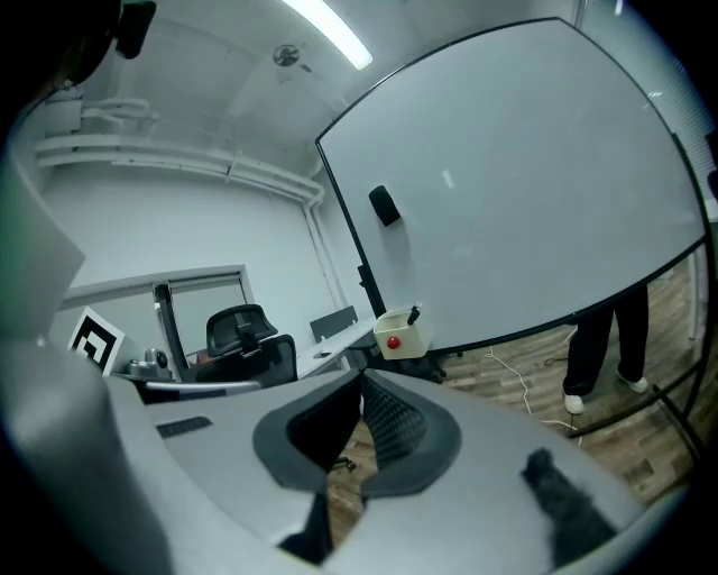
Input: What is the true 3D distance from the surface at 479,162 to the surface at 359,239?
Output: It's about 39 cm.
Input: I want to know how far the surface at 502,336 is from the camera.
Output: About 34 cm from the camera.
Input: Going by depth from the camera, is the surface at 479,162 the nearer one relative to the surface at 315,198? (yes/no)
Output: Yes.
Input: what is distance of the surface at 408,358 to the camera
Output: Roughly 39 cm from the viewpoint.
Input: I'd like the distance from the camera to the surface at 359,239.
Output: Around 53 cm.
